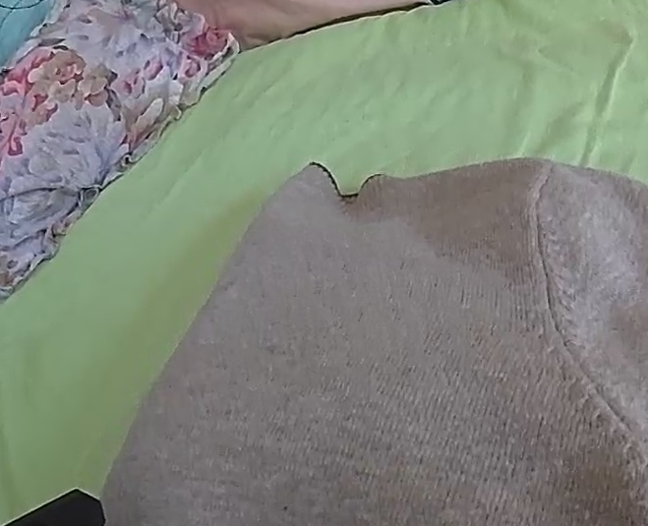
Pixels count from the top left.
camera depth of point [84, 333] (cm): 44.9
camera depth of point [15, 108] (cm): 59.9
depth reading for point [71, 166] (cm): 63.8
point [187, 128] camera depth (cm): 65.6
